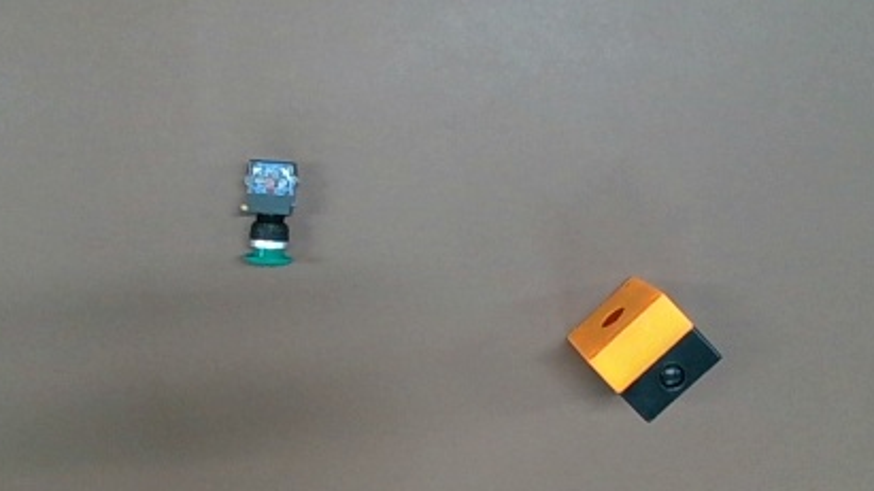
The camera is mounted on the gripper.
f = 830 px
the orange block width (real): 2.8 in
